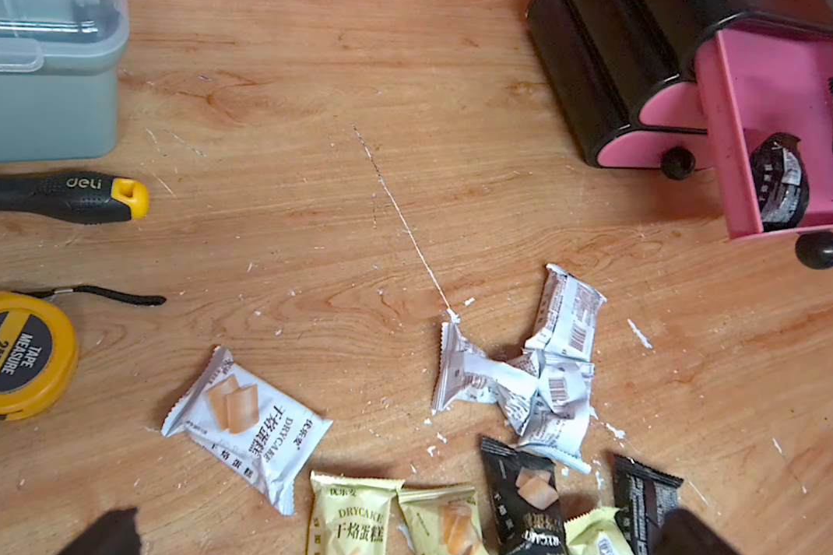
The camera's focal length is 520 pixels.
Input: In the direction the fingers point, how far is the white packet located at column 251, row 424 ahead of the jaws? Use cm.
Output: 15.6
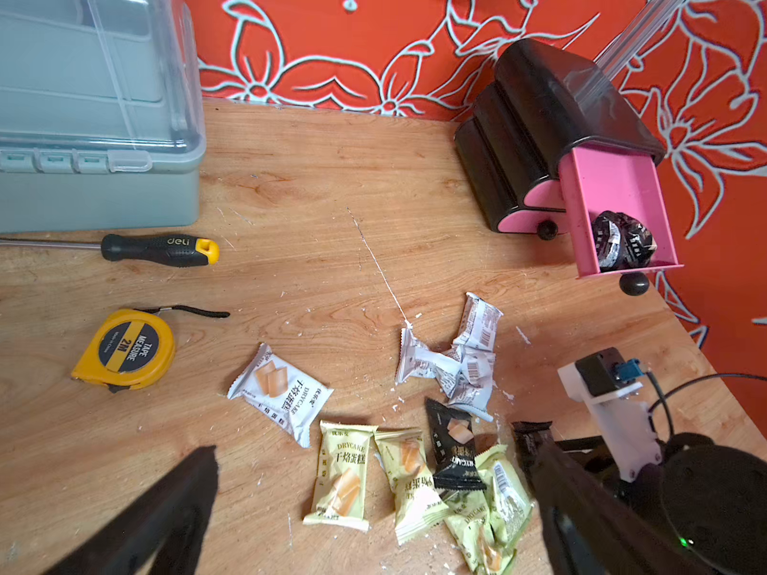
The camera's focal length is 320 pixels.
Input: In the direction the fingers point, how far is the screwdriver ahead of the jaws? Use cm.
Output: 22.9
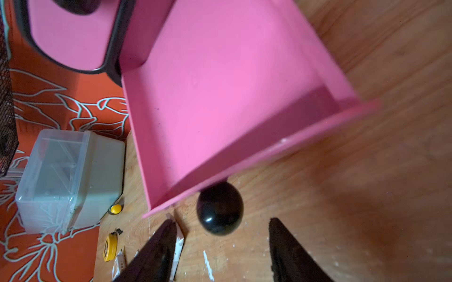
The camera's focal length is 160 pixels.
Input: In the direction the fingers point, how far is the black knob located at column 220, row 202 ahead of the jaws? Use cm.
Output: 0.9
